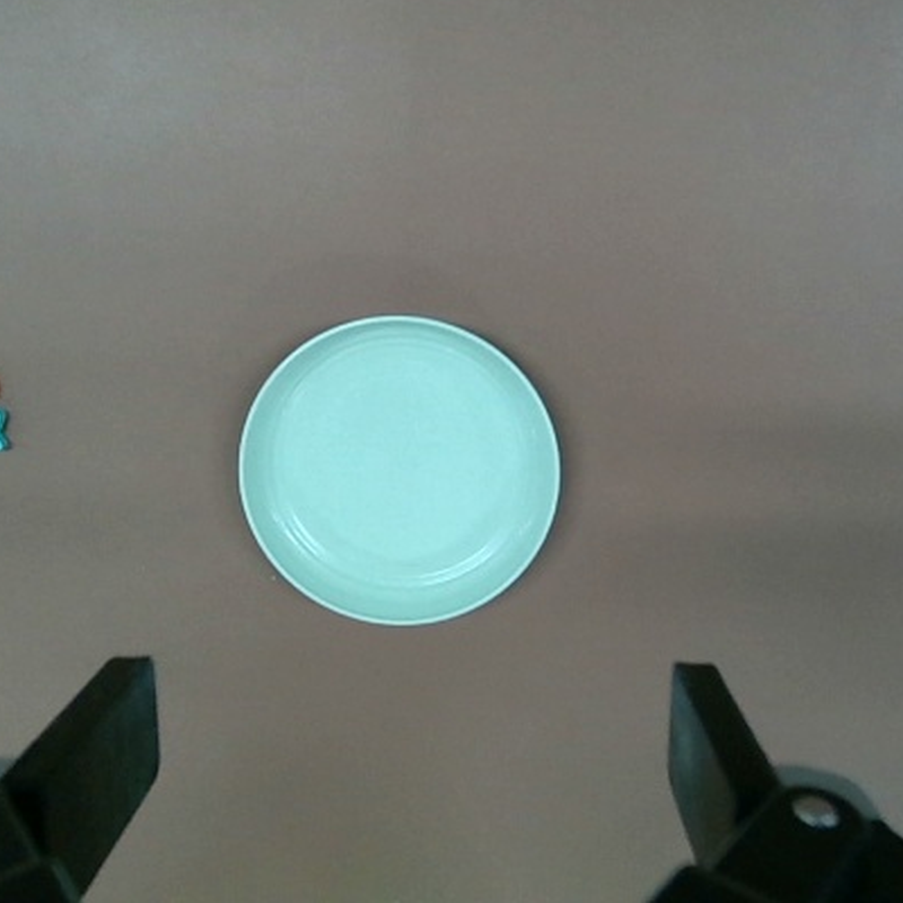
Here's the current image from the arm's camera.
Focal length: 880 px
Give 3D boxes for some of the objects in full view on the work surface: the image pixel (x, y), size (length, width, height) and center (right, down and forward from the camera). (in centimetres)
mint green plate: [396, 470], [19.4, 19.3, 1.9], [-3.2, 1.2, 56.0] cm

